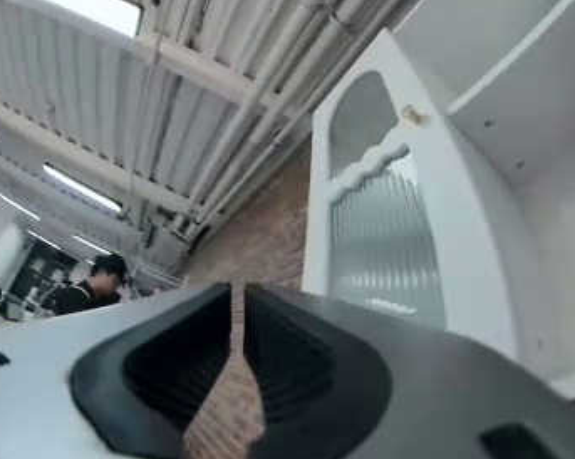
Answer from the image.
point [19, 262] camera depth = 409.8 cm.
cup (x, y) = Not in this picture.
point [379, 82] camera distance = 47.1 cm.
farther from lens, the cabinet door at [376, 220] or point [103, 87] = Point [103, 87].
